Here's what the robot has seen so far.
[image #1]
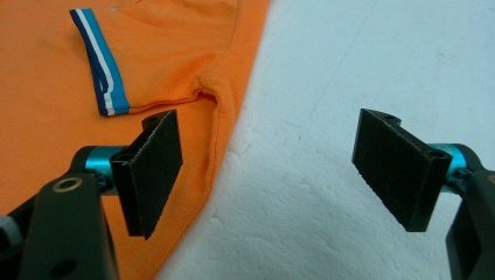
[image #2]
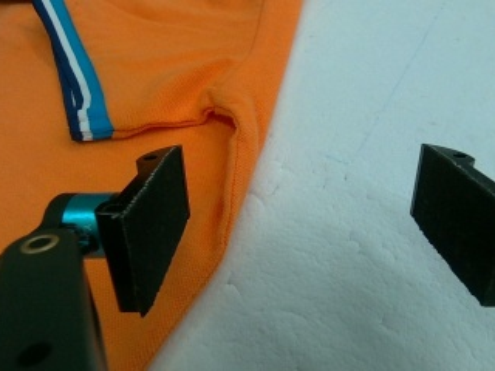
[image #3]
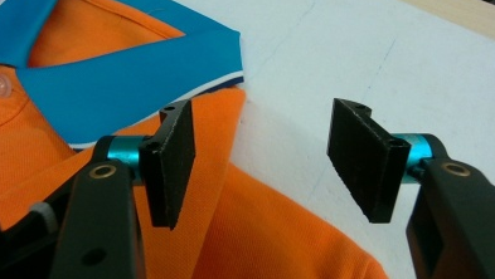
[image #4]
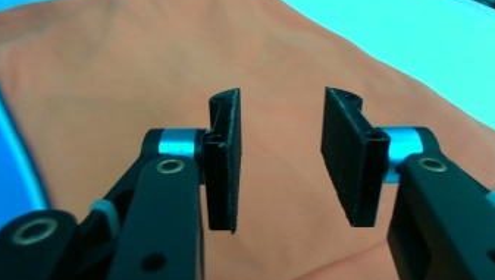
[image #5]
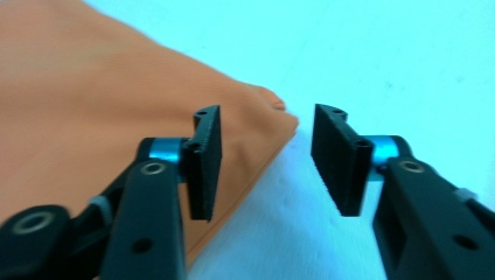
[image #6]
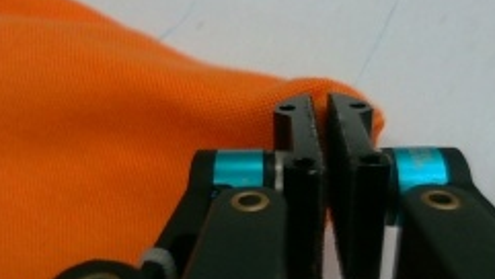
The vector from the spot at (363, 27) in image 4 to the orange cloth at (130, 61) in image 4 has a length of 24.2 cm.
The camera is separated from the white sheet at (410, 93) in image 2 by 17.0 cm.
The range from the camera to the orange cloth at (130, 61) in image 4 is 28.0 cm.
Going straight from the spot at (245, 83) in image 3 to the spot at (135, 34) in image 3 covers 8.9 cm.
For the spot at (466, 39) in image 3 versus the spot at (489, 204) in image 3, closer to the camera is the spot at (489, 204) in image 3.
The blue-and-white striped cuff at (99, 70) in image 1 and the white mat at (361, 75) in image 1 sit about 18.7 cm from each other.
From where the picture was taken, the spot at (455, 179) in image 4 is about 6.7 cm away.
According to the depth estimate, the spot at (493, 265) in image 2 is 7.0 cm from the camera.
